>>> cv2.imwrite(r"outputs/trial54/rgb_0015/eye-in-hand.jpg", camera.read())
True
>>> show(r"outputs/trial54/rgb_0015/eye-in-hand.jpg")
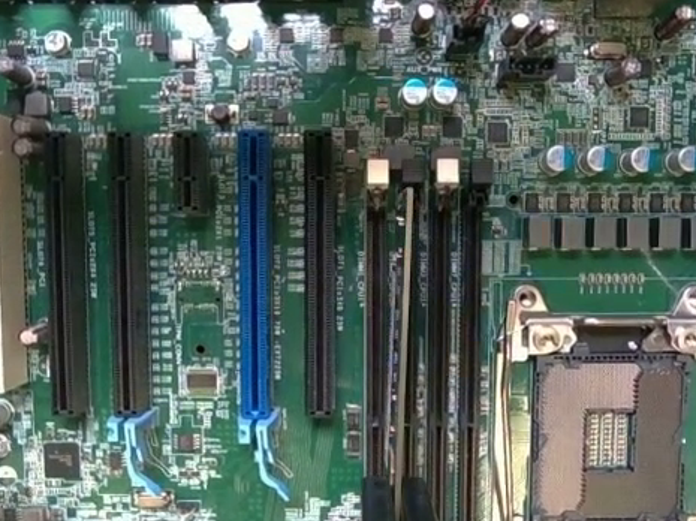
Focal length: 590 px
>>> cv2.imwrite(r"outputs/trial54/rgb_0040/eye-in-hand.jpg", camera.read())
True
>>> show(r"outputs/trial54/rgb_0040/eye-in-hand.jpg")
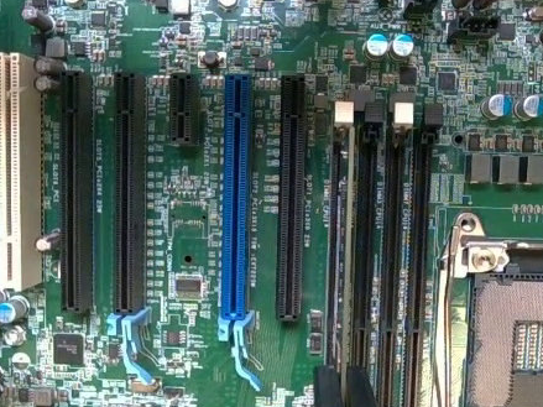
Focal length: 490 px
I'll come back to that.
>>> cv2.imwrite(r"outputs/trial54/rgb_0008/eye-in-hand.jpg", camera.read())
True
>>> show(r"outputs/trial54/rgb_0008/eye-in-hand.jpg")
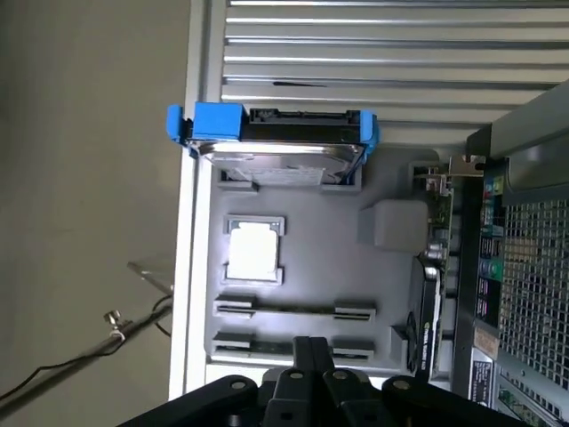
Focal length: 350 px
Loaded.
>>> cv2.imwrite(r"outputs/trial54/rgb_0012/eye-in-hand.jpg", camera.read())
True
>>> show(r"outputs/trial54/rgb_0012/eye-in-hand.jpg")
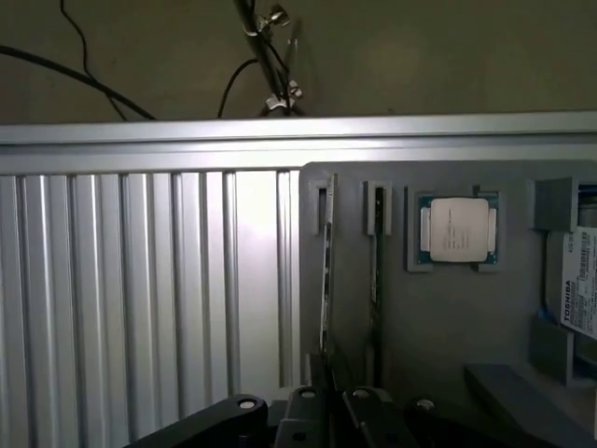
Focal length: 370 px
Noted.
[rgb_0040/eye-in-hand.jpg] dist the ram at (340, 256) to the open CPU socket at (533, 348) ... 8.4 centimetres
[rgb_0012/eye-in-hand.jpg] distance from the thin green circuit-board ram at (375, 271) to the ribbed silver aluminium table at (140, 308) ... 17.7 centimetres
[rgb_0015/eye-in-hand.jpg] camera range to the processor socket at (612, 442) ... 19.5 centimetres
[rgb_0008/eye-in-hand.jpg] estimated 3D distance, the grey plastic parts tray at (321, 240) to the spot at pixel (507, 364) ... 17.3 centimetres
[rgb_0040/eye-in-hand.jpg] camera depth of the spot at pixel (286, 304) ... 18.7 centimetres
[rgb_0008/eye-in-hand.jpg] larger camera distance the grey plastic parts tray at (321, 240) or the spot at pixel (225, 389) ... the grey plastic parts tray at (321, 240)
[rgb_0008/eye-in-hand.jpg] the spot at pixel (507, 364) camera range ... 25.6 centimetres
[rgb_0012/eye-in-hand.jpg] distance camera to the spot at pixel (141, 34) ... 113.5 centimetres
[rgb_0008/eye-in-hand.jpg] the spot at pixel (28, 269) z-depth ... 129.5 centimetres
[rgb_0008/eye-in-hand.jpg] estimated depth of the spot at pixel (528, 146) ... 23.4 centimetres
